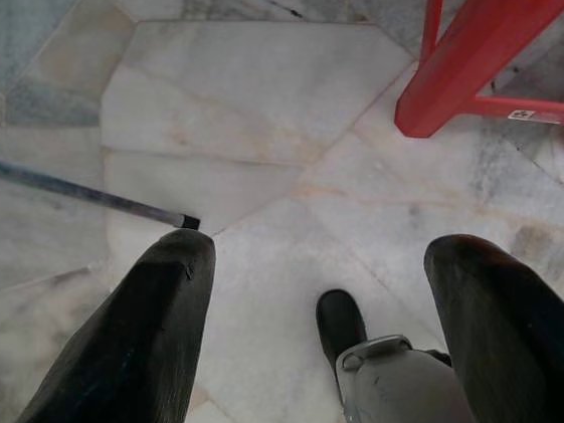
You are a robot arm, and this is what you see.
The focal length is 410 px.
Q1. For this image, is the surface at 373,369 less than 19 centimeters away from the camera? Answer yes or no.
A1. no

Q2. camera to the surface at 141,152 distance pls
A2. 69.5 centimeters

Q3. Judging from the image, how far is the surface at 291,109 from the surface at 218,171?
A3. 16.0 centimeters

